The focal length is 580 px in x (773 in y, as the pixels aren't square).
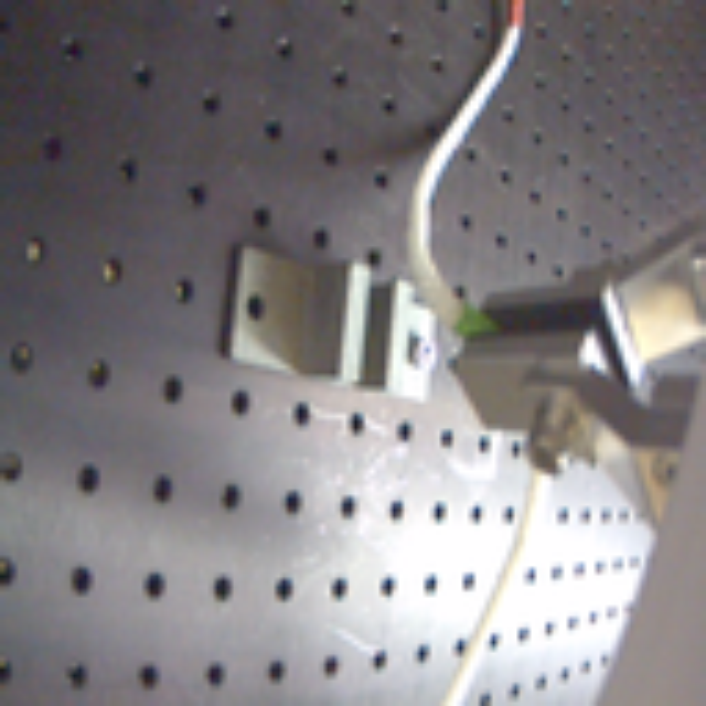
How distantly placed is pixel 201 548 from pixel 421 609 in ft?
0.351

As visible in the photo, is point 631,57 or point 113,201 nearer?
point 113,201

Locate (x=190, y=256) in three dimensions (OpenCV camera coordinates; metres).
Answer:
(-0.056, -0.025, 0.186)

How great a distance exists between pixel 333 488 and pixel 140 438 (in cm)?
7.6

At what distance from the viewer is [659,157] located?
382 millimetres

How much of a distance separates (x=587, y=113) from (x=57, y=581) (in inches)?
12.89

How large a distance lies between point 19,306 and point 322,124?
12.0cm

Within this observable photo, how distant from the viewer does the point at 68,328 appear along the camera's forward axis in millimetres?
163

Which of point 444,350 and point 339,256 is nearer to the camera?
point 339,256

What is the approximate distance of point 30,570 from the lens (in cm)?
15.6

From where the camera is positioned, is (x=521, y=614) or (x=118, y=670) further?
(x=521, y=614)

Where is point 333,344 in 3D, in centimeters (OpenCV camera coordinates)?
(-0.8, -0.3, 19.1)

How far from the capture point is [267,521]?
0.671 feet

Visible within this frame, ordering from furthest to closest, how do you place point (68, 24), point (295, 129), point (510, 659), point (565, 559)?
point (565, 559)
point (510, 659)
point (295, 129)
point (68, 24)

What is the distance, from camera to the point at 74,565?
0.165 m

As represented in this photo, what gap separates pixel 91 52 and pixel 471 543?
0.223 meters

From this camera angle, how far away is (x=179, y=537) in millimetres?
185

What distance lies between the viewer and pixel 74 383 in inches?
6.49

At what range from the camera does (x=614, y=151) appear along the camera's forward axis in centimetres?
34.1

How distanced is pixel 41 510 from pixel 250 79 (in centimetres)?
13.1

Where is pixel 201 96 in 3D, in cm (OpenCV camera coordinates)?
(-5.4, -6.7, 18.6)

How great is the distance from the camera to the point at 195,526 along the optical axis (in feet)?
0.619

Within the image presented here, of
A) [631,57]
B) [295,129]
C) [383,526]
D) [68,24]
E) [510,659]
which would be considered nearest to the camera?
[68,24]
